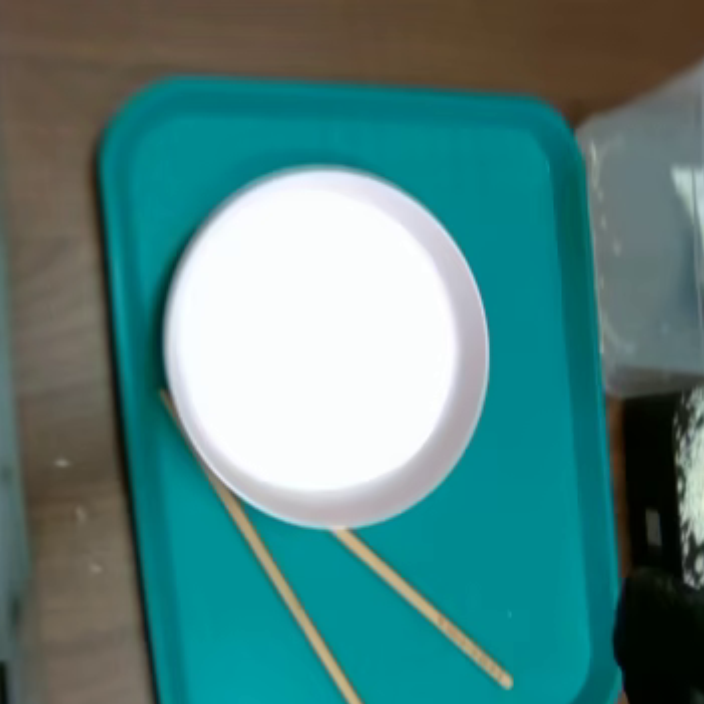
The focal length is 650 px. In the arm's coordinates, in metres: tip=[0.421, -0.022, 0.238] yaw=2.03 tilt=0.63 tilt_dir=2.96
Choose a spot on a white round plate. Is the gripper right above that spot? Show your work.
White round plate: at (325, 323)
Spot straight below the gripper: (104, 447)
Offset right in the picture ≈ 0.112 m
Offset up in the picture ≈ 0.065 m
Picture right, in the arm's axes = (cos(yaw), sin(yaw)) = (cos(2.03), sin(2.03)) = (-0.443, 0.896)
Picture up, in the arm's axes = (-sin(yaw), cos(yaw)) = (-0.896, -0.443)
Move = offset right × picture right + offset up × picture up = 0.112 × (-0.443, 0.896) + 0.065 × (-0.896, -0.443) = (-0.108, 0.072) m
Target = tip + move = (0.421, -0.022) + (-0.108, 0.072) = (0.313, 0.050) m
Distance to move = √((-0.108)² + 0.072²) = 0.130 m
Lined up (within 0.02 m)? 0.130 ≥ 0.02, so no
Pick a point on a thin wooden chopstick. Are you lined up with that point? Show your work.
Thin wooden chopstick: at (231, 502)
Spot straight below the gripper: (104, 447)
Offset right in the picture ≈ 0.063 m
Offset up in the picture ≈ -0.030 m
Picture right, in the arm's axes = (cos(yaw), sin(yaw)) = (cos(2.03), sin(2.03)) = (-0.443, 0.896)
Picture up, in the arm's axes = (-sin(yaw), cos(yaw)) = (-0.896, -0.443)
Move = offset right × picture right + offset up × picture up = 0.063 × (-0.443, 0.896) + (-0.030) × (-0.896, -0.443) = (-0.001, 0.070) m
Target = tip + move = (0.421, -0.022) + (-0.001, 0.070) = (0.420, 0.048) m
Distance to move = √((-0.001)² + 0.070²) = 0.070 m
Lined up (within 0.02 m)? 0.070 ≥ 0.02, so no
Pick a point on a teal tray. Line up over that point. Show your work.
Teal tray: at (502, 548)
Spot straight below the gripper: (104, 447)
Offset right in the picture ≈ 0.242 m
Offset up in the picture ≈ -0.070 m
Picture right, in the arm's axes = (cos(yaw), sin(yaw)) = (cos(2.03), sin(2.03)) = (-0.443, 0.896)
Picture up, in the arm's axes = (-sin(yaw), cos(yaw)) = (-0.896, -0.443)
Move = offset right × picture right + offset up × picture up = 0.242 × (-0.443, 0.896) + (-0.070) × (-0.896, -0.443) = (-0.044, 0.248) m
Target = tip + move = (0.421, -0.022) + (-0.044, 0.248) = (0.377, 0.226) m
Distance to move = √((-0.044)² + 0.248²) = 0.252 m
Lined up to begin with (within 0.02 m)? 0.252 ≥ 0.02, so no
